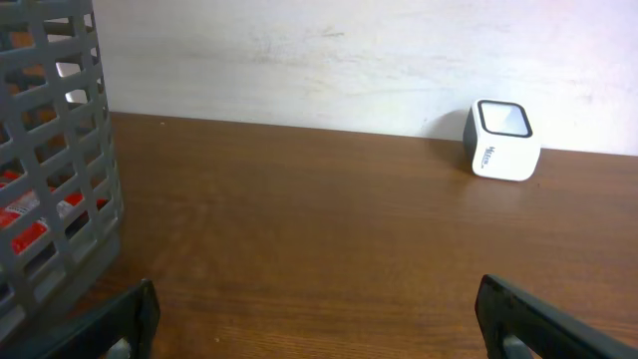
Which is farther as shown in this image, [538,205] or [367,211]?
[538,205]

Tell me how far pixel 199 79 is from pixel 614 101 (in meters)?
0.735

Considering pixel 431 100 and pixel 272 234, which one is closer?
pixel 272 234

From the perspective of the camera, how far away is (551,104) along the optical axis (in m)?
0.563

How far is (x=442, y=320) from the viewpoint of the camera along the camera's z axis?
282mm

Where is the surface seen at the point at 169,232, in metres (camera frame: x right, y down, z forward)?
(-0.167, 0.058, 0.359)

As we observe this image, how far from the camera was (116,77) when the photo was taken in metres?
0.618

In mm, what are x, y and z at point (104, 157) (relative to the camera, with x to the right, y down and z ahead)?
(-176, -19, 261)

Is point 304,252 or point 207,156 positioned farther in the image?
point 207,156

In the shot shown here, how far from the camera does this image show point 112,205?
285 mm

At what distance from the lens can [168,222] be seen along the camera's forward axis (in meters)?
0.374

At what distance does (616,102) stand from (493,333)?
0.678 metres

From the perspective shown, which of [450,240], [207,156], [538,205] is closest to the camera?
[450,240]

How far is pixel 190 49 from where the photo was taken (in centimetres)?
57.5

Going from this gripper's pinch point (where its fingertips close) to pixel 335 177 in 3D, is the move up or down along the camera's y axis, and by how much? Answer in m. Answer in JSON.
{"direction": "up", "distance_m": 0.039}

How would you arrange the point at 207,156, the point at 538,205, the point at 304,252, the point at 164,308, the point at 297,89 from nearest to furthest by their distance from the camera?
the point at 164,308, the point at 304,252, the point at 538,205, the point at 207,156, the point at 297,89

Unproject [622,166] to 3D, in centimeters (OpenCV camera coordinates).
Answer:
(53.0, -2.5, 56.1)

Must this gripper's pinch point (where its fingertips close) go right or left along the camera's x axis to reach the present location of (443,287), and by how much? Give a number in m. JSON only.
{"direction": "right", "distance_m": 0.120}

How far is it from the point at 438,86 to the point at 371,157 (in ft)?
0.583

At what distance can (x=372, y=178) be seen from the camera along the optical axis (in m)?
0.484

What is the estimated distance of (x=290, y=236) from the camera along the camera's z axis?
36.5cm

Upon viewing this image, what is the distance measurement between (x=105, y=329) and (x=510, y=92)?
647 millimetres

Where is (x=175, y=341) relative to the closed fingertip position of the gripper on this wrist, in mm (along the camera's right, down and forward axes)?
(-113, 94, 158)

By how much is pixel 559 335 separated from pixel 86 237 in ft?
0.989

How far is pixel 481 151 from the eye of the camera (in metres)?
0.482

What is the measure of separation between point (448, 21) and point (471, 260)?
0.381 meters

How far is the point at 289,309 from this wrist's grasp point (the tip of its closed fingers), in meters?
0.206
